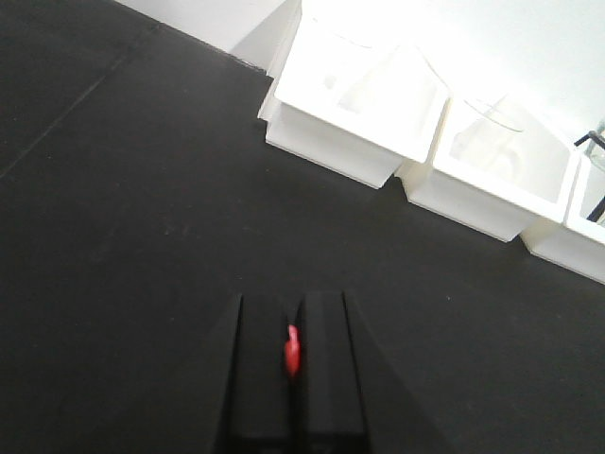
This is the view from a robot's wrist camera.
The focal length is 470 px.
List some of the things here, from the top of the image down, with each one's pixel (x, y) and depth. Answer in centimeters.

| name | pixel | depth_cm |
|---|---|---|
| white plastic bin | [364, 111] | 55.0 |
| white plastic bin | [495, 169] | 53.1 |
| white plastic bin | [577, 244] | 49.5 |

